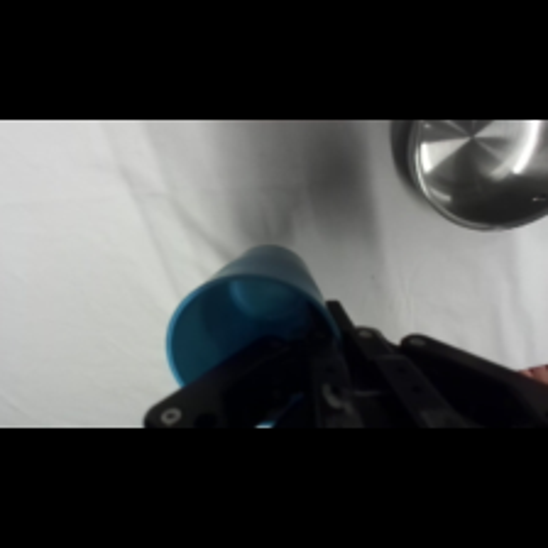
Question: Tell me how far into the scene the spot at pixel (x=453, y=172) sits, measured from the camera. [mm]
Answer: 255

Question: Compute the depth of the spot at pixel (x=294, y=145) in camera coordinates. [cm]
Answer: 25.3

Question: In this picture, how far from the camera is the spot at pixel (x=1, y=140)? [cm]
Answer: 25.8

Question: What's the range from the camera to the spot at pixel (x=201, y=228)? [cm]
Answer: 28.2

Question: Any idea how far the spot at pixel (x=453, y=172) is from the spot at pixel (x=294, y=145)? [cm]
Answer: 13.9

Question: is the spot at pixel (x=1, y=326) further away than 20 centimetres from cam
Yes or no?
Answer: yes

